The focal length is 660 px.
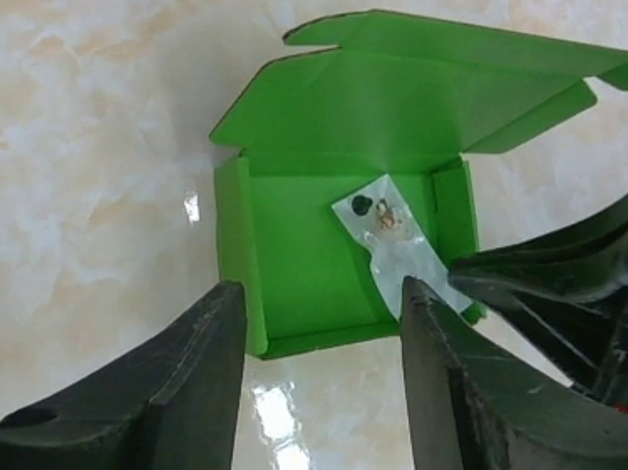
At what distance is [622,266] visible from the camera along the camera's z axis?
19.8cm

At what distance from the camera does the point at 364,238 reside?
1.031ft

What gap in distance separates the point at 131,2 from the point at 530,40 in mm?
166

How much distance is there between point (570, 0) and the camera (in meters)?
0.424

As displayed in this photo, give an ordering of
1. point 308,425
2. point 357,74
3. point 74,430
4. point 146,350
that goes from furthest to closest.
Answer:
point 308,425
point 357,74
point 146,350
point 74,430

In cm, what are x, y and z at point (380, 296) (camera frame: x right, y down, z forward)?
(3.2, 3.0, 32.0)

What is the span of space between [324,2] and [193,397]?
270mm

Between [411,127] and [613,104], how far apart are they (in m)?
0.227

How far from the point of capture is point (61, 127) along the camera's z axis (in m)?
0.257

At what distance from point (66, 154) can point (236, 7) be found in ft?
0.349

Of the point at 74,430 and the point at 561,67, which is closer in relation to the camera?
the point at 74,430

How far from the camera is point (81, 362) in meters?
0.254

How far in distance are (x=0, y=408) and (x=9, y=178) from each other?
0.279ft

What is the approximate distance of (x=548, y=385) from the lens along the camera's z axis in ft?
0.287

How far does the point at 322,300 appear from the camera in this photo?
12.08 inches

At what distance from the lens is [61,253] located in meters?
0.253

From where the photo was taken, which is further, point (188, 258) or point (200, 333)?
point (188, 258)

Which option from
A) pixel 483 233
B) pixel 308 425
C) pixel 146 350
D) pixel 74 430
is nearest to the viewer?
pixel 74 430

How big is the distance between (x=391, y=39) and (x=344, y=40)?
16mm

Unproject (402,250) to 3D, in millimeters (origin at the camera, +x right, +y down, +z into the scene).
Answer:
(43, 7, 322)

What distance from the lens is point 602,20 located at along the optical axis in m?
0.439

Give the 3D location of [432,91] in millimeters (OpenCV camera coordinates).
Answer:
(45, -55, 246)

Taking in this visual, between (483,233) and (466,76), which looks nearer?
(466,76)
